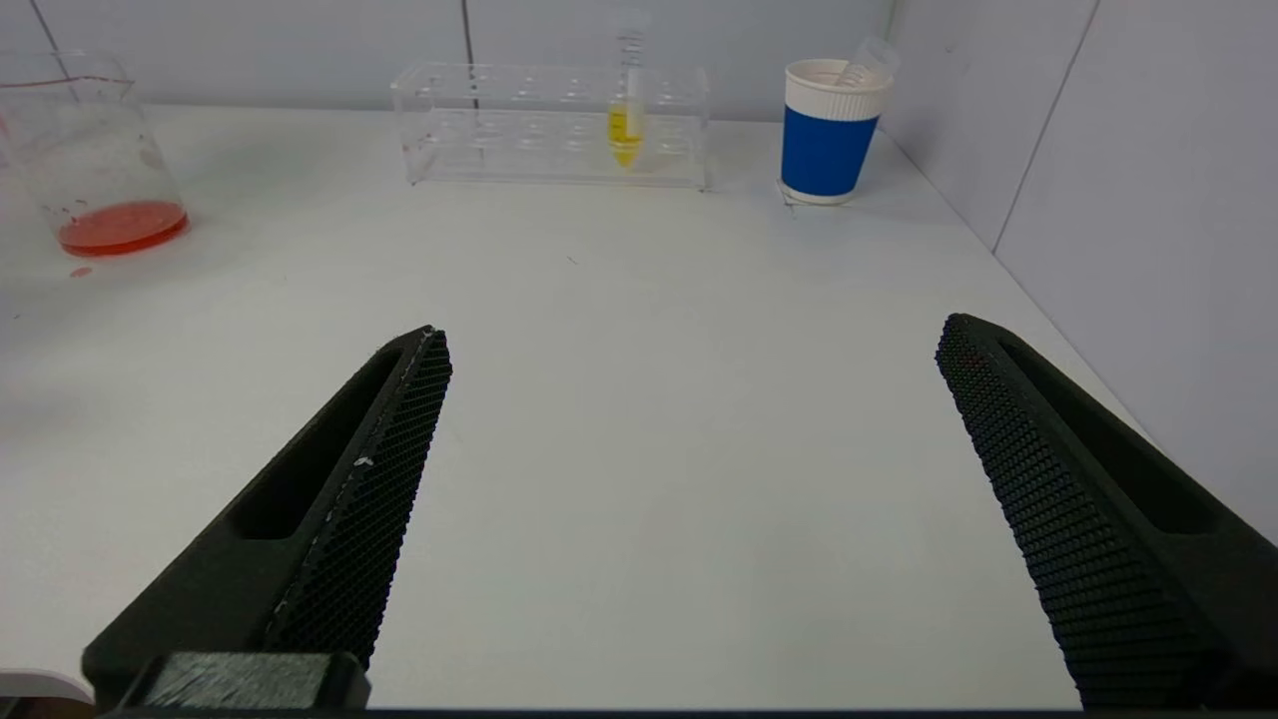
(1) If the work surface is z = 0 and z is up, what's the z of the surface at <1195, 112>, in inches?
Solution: 5.1
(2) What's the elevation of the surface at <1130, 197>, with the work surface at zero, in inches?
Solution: 3.3
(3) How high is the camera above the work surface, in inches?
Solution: 8.4
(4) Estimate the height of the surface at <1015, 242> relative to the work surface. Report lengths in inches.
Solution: 0.7
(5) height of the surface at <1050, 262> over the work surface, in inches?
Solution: 1.0
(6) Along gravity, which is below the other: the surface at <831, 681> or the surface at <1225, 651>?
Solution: surface at <831, 681>
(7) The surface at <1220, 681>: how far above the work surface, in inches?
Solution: 6.0
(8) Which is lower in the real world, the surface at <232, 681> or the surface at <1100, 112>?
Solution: surface at <1100, 112>
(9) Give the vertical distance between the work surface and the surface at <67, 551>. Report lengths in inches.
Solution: 0.0
